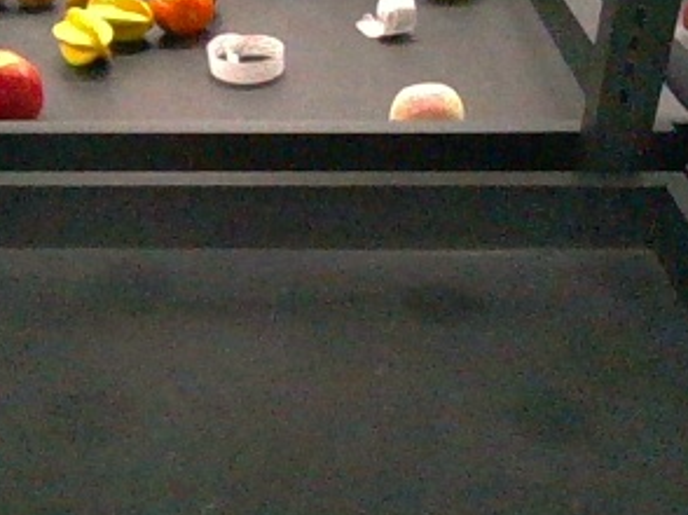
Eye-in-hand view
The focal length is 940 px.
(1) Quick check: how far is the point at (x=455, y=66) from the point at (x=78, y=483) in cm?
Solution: roughly 75 centimetres
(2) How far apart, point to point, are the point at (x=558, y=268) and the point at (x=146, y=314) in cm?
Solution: About 36 centimetres.
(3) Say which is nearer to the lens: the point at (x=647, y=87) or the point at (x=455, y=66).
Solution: The point at (x=647, y=87) is in front.
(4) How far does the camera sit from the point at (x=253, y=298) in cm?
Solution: 79 centimetres.
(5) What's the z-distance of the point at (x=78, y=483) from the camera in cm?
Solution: About 63 centimetres.
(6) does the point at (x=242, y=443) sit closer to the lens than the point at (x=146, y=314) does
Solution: yes
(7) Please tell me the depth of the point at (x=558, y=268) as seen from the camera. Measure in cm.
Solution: Depth: 83 centimetres.
